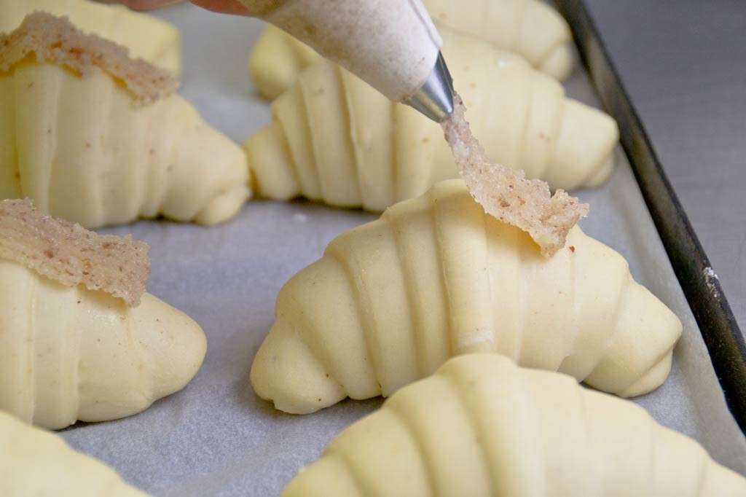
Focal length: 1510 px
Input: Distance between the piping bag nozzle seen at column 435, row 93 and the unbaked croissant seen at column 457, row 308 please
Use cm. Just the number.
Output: 6.6
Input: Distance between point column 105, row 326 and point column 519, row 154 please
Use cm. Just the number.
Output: 17.7
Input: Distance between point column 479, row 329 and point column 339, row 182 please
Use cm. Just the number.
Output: 14.0
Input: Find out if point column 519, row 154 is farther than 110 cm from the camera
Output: no
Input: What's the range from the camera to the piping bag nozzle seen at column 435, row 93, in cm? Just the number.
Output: 43.4
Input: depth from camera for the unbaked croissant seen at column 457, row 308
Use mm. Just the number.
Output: 453
